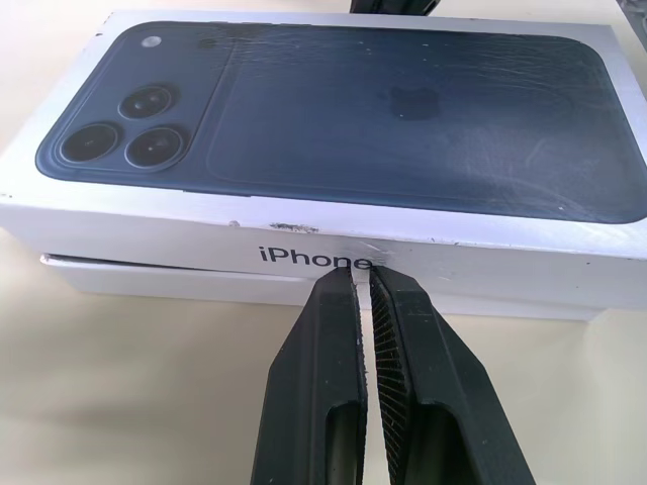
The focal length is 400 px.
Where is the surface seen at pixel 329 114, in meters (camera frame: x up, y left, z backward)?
(0.037, -0.002, -0.113)

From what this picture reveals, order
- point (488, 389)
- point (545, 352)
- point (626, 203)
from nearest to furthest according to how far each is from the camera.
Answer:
point (488, 389) < point (626, 203) < point (545, 352)

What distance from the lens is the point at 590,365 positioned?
130 millimetres

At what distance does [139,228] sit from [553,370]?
13.3 centimetres

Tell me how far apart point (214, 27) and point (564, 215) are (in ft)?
0.420

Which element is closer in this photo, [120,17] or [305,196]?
[305,196]

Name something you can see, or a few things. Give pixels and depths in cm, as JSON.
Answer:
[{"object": "white box", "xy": [153, 278], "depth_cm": 12.5}]

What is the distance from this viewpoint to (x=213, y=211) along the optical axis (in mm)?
95

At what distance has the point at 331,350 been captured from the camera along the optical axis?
65 mm

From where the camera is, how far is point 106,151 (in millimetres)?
109

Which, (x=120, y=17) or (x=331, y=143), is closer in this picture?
(x=331, y=143)

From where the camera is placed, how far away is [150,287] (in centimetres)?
12.9

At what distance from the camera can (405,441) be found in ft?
0.201

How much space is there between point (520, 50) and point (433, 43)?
0.028 metres

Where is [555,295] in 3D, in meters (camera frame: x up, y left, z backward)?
(-0.014, -0.063, -0.108)

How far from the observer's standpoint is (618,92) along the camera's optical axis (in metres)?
0.117

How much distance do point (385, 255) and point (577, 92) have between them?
0.080m

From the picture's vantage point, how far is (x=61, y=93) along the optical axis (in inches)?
4.94
